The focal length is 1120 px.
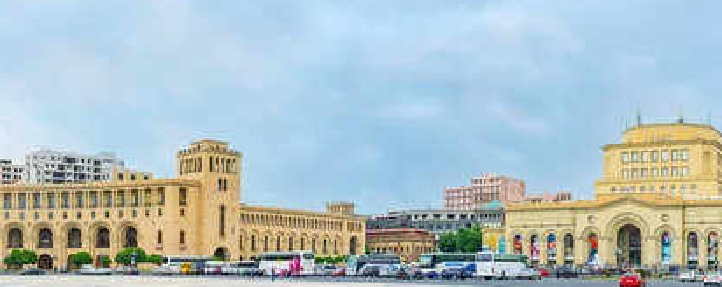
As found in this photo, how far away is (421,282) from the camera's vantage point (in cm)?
7592

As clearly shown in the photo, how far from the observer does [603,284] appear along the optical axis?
76.4 m

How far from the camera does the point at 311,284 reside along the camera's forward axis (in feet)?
227

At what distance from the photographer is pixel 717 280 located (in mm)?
74049
